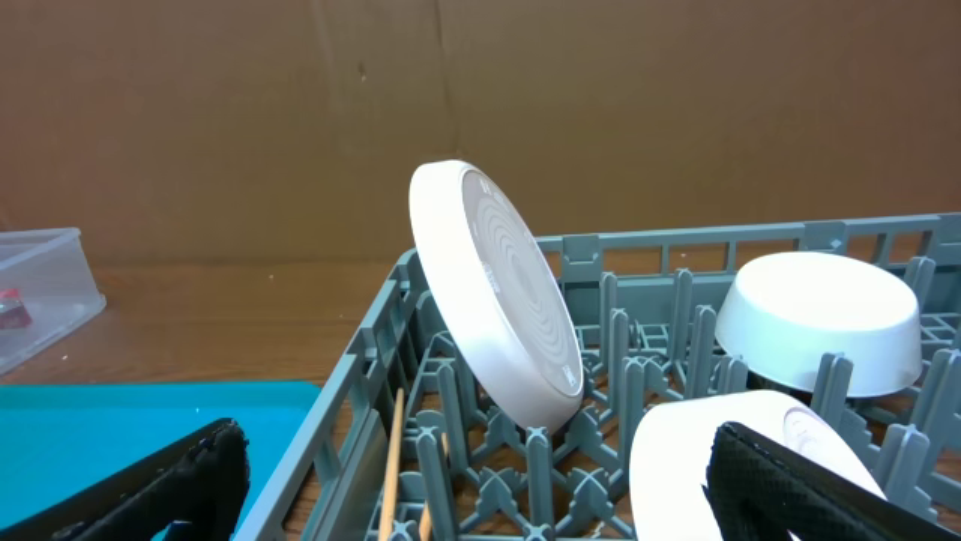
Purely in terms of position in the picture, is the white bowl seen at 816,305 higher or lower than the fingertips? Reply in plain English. The white bowl seen at 816,305 is higher in the picture.
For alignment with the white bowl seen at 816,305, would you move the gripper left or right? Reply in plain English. Hmm, right.
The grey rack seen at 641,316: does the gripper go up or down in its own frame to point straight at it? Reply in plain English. Move down.
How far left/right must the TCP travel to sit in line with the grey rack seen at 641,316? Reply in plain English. 14.1 centimeters right, roughly.
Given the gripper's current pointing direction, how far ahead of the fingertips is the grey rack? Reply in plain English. The grey rack: 29.6 centimeters.
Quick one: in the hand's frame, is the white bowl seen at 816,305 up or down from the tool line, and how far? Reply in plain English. You'd move 7.0 centimeters down.
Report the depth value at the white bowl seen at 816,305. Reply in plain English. It's roughly 29.1 centimeters from the lens.
